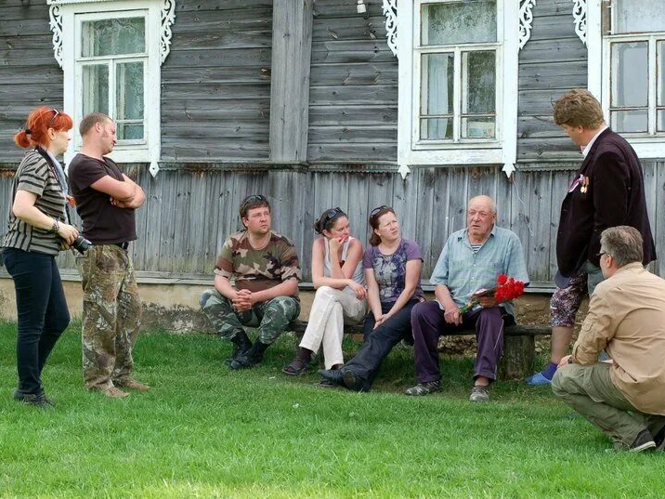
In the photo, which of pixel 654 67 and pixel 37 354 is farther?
pixel 654 67

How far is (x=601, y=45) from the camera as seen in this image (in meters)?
8.76

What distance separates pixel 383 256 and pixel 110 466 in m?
3.63

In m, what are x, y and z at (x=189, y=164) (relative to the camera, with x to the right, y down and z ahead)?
(-1.36, -0.82, 10.17)

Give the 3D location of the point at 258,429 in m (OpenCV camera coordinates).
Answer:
(-0.41, 0.99, 5.84)

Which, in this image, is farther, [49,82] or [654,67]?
[49,82]

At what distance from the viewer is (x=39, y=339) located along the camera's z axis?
6.36 meters

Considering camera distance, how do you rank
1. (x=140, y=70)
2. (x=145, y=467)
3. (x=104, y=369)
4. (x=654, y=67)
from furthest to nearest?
(x=140, y=70) > (x=654, y=67) > (x=104, y=369) > (x=145, y=467)

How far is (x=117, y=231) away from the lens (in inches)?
269

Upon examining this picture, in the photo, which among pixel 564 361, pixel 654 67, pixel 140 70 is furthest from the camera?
pixel 140 70

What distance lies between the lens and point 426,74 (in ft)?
30.8

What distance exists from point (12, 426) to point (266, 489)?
1.91 m

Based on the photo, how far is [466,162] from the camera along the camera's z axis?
30.1 feet

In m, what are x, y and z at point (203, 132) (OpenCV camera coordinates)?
(-1.23, -1.12, 10.17)

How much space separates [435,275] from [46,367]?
9.96ft

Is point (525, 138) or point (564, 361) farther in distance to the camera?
point (525, 138)

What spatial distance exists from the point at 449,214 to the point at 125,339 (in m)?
3.35

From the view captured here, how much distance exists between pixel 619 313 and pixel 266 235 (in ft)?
12.5

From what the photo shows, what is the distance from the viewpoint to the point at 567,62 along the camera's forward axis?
8.90 m

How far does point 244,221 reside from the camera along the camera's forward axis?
336 inches

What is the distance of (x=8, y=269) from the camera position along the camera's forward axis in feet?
20.7

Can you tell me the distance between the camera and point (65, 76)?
10.6 metres

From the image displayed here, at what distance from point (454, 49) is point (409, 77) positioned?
0.46m
